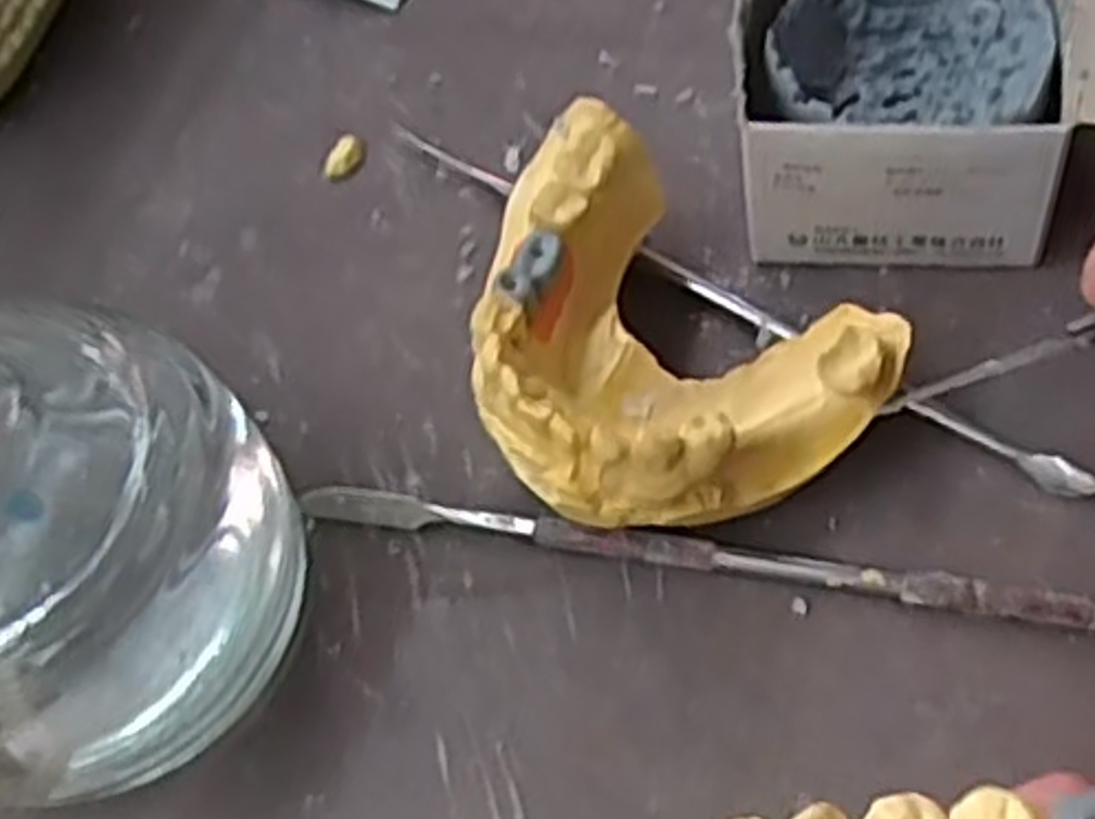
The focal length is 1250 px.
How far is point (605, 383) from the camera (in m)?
0.189
